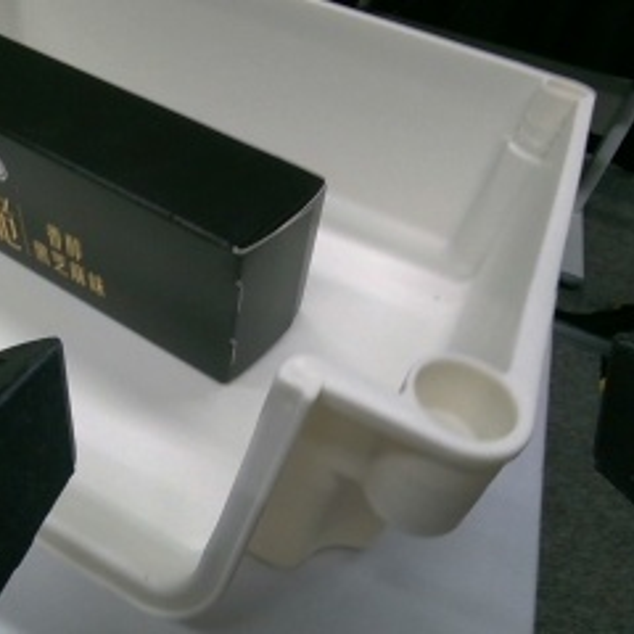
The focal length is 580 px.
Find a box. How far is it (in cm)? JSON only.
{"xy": [54, 186], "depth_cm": 16.8}
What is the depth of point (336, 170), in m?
0.27
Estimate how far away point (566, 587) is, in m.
0.92
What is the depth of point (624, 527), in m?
1.02
